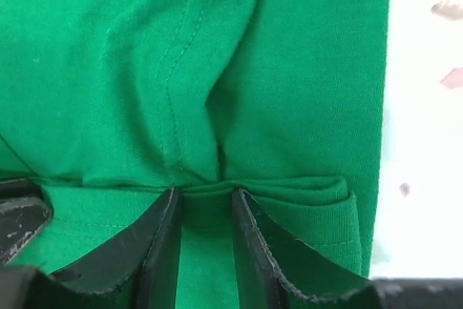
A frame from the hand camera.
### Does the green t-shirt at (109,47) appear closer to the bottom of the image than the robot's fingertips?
No.

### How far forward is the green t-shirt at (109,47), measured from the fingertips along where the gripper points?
About 33 millimeters.

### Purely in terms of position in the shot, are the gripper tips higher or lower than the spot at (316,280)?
Higher.

